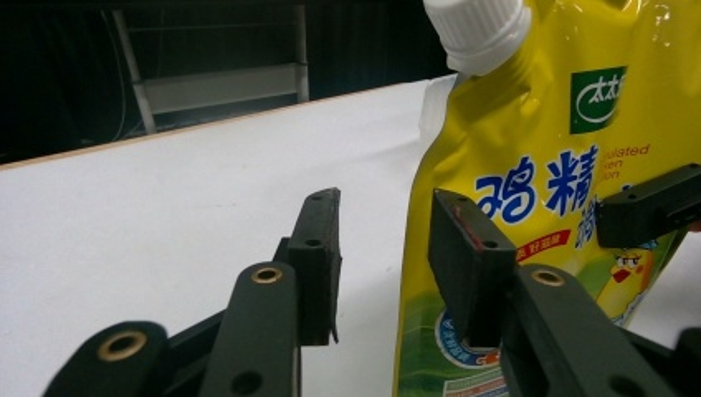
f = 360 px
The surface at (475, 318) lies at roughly 7.6 cm from the camera.
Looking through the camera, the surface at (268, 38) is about 163.8 cm away.
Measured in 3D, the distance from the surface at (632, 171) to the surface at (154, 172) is 38.5 cm.
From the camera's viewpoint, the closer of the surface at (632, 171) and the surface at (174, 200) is the surface at (632, 171).
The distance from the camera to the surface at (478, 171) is 11.1 cm.
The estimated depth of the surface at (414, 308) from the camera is 12.2 cm.
